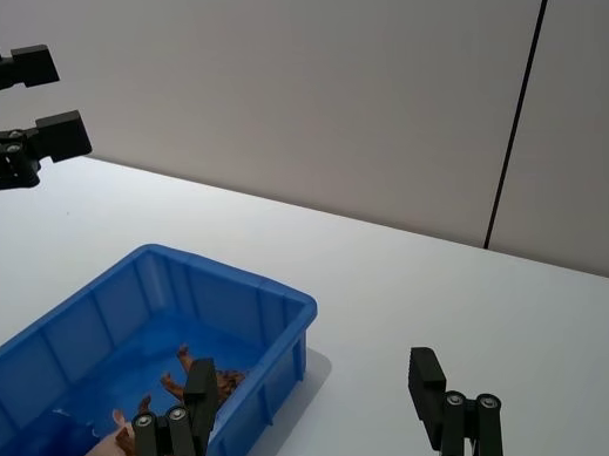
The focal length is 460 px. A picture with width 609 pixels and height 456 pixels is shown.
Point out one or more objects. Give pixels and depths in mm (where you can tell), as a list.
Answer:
- brown doll (221,383)
- bin (277,301): 357 mm

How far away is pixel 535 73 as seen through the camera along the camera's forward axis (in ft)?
1.366

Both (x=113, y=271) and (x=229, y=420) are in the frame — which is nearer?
(x=229, y=420)

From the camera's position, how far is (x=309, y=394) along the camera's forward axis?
359 mm

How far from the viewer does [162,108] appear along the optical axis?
63.8cm

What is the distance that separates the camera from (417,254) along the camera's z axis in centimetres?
50.7

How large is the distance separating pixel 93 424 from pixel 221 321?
0.418ft

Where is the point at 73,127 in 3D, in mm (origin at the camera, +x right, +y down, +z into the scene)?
(-102, -44, 203)

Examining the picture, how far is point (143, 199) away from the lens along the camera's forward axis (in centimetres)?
62.7

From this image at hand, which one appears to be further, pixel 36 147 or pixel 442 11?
pixel 442 11

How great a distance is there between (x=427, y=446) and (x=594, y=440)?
0.387 feet

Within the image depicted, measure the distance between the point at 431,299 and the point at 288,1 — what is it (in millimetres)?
337

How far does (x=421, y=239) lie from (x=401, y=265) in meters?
0.055

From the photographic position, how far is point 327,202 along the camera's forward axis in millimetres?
591

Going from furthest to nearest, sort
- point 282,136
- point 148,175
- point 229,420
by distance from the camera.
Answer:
1. point 148,175
2. point 282,136
3. point 229,420

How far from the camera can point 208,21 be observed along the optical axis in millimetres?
541

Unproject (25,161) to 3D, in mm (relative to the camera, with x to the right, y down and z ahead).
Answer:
(-115, -28, 190)

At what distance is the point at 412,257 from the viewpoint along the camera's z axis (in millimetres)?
504
